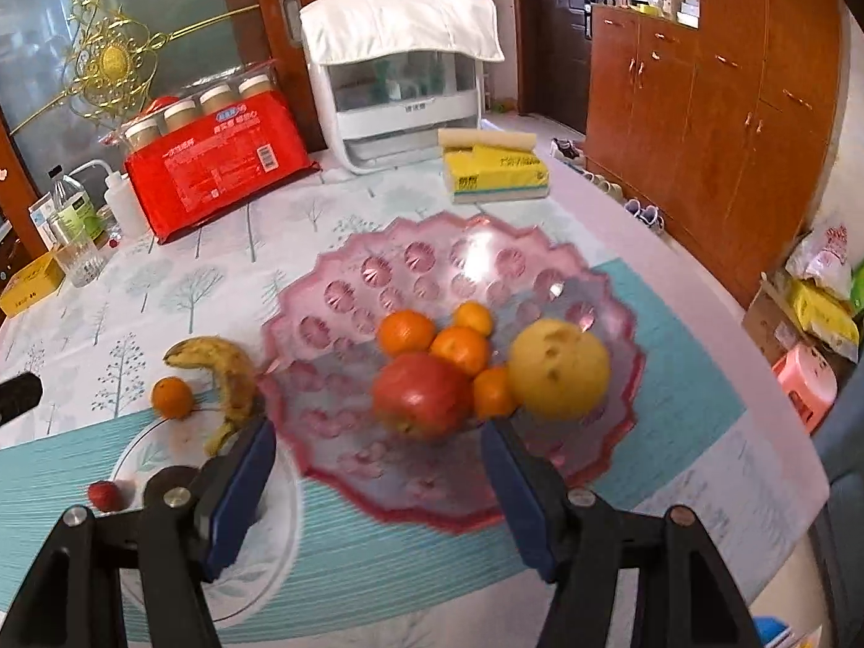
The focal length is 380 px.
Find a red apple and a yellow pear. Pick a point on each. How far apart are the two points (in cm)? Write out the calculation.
Red apple: pixel (420, 394), depth: about 23.2 cm
Yellow pear: pixel (560, 367), depth: about 19.7 cm
Difference across the image: about 8.0 cm
Depth difference = 23.2 - 19.7 = 3.5 cm
Distance = sqrt(difference across the image^2 + depth difference^2) = sqrt(8.0^2 + 3.5^2) = 8.7 cm
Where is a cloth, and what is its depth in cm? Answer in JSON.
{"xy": [401, 25], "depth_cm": 40.3}
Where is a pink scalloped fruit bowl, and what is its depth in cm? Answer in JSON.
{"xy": [499, 254], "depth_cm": 33.4}
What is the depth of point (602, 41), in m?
1.317
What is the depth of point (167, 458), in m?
0.288
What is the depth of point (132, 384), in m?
0.352
